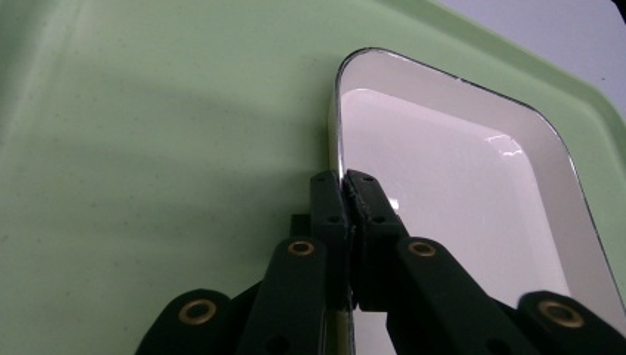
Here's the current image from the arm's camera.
**Question:** Along the viewing direction, how far away is point <558, 56>?
**Answer:** 294 mm

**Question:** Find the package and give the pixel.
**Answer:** I can't find the package in this picture.

**Question:** Locate the white dish with one point.
**Answer:** <458, 184>

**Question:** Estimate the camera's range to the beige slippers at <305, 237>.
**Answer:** This photo doesn't show any beige slippers.

**Question:** does point <109, 206> sit further than 39 mm away from the lens
**Answer:** yes

